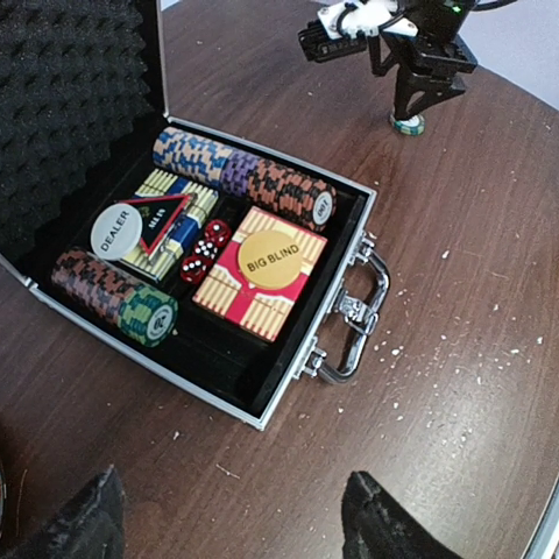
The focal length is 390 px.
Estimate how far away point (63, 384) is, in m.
0.282
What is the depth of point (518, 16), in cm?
34.7
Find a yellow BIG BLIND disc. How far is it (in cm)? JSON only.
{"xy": [270, 259], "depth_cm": 28.1}
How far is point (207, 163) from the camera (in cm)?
31.0
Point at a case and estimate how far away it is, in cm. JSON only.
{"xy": [22, 110], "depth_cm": 20.2}
